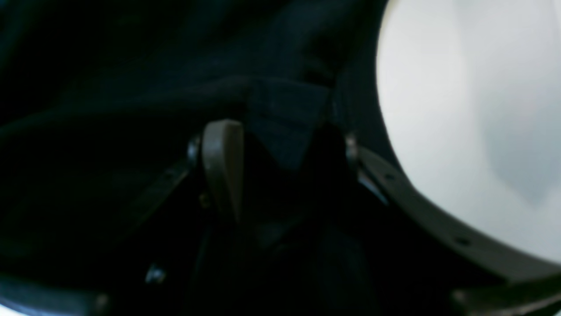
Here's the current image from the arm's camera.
Find the T-shirt. Give the pixel, then the depth in cm. (285, 118), 11.3 centimetres
